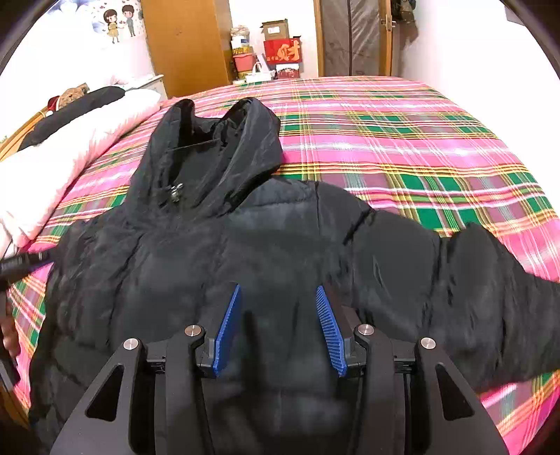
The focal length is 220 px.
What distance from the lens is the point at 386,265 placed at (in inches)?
6.34

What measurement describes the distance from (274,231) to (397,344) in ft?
0.52

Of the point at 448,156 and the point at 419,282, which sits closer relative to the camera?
the point at 419,282

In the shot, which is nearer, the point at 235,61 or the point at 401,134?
the point at 401,134

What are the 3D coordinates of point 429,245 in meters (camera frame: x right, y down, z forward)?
(0.144, 0.010, 0.168)

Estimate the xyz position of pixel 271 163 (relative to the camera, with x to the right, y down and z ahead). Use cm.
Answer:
(-0.8, -8.3, 24.3)

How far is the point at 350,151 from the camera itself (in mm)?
347

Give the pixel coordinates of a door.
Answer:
[354,35]

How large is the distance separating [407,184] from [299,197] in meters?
0.18

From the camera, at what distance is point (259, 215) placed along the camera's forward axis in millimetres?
217

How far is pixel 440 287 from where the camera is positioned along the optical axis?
137 mm

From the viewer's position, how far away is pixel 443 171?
0.28 meters

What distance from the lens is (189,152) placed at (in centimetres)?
29.7

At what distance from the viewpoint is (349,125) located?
423 millimetres

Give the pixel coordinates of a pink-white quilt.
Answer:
(70,147)

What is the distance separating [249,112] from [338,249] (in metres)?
0.22

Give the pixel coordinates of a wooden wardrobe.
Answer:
[186, 42]

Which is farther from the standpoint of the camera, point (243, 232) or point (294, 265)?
point (243, 232)

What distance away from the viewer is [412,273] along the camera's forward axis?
0.493 ft

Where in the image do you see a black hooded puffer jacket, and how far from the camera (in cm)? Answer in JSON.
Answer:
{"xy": [245, 245], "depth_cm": 20.2}

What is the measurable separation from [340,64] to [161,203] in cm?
295.1
